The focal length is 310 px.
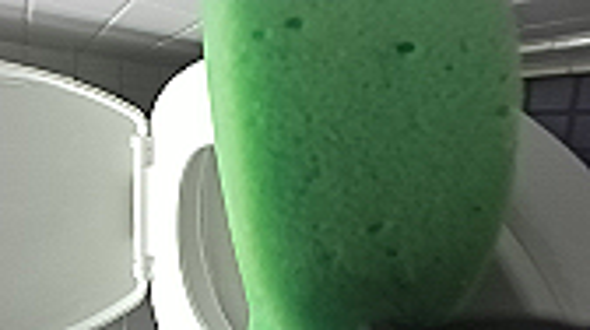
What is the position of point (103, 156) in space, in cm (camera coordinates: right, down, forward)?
(-26.8, -1.7, 44.7)

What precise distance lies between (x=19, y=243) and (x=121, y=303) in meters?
0.159

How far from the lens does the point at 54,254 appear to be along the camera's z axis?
0.431 meters

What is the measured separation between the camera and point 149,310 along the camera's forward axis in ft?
2.585

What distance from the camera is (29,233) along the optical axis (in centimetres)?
42.3

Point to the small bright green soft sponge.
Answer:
(359, 166)

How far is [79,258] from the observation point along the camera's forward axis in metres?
0.441

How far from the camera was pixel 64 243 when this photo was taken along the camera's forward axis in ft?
1.434

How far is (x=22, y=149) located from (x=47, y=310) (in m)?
0.225

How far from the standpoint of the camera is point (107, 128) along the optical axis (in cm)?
44.2

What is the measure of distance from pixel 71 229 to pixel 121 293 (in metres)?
0.116

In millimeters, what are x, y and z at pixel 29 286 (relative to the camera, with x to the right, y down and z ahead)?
(-350, 161, 415)

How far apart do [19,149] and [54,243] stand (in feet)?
0.460

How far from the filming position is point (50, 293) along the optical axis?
0.422m

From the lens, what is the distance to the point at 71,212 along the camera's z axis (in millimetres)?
442
